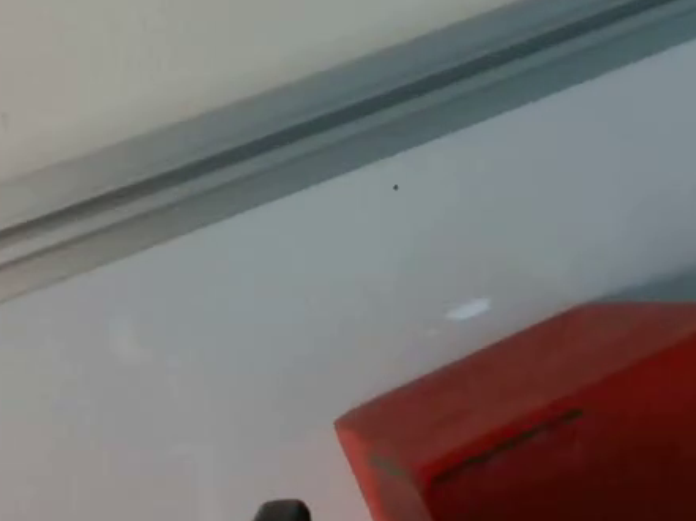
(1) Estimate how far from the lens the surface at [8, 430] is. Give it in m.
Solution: Its depth is about 0.154 metres.
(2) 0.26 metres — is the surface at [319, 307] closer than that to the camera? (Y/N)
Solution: Y
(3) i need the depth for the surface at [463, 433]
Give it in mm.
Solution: About 121 millimetres.
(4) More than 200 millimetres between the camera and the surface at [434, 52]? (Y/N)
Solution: N
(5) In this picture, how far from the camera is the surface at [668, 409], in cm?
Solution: Looks like 12.1 centimetres.
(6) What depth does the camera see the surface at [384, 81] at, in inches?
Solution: I'd estimate 6.7 inches.
